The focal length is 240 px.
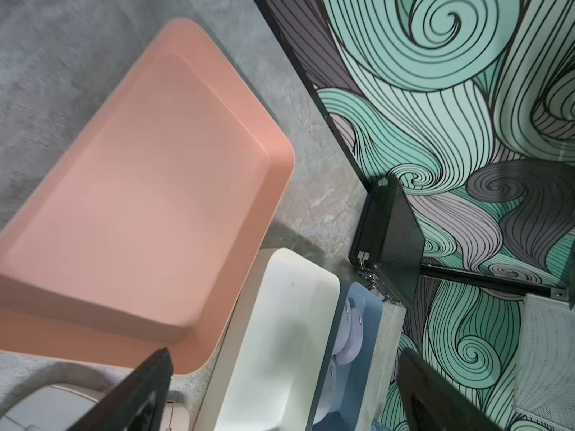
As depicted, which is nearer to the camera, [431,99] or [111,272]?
[111,272]

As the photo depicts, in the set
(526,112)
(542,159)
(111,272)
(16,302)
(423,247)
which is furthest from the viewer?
(423,247)

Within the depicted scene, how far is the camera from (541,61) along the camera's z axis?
0.983 ft

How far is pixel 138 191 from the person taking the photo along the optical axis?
8.87 inches

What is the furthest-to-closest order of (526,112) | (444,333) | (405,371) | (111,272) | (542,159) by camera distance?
(444,333)
(542,159)
(526,112)
(111,272)
(405,371)

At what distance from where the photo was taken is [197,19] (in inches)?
10.26

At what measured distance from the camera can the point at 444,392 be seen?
0.069 meters

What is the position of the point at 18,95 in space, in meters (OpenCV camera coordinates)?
(-0.193, -0.081, 0.170)

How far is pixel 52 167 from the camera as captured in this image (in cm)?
18.4

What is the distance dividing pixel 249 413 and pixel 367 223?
0.386m

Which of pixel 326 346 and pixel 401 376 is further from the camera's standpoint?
pixel 326 346

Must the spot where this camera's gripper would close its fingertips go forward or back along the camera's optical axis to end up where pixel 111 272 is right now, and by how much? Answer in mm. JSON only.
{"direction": "forward", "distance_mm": 119}

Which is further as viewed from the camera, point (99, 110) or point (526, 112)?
point (526, 112)

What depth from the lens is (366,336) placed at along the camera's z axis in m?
0.568

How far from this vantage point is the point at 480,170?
465mm

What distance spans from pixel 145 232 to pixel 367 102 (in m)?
0.394

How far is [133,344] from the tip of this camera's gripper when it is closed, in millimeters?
199

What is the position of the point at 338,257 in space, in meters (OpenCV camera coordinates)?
(0.102, 0.080, 0.487)

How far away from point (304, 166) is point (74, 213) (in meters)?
0.297

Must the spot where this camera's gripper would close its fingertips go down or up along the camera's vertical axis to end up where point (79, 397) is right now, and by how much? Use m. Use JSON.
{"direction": "down", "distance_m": 0.083}

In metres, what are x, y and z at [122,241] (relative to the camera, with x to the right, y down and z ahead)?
(-0.152, 0.023, 0.218)

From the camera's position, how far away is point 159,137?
0.236 meters

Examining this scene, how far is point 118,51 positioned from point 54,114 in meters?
0.075

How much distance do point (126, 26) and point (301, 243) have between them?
322mm

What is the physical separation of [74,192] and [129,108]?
83mm

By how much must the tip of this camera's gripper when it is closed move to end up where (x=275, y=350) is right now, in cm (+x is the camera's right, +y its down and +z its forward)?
(-1.7, 14.3, 27.5)

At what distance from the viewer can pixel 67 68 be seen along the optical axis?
0.188m
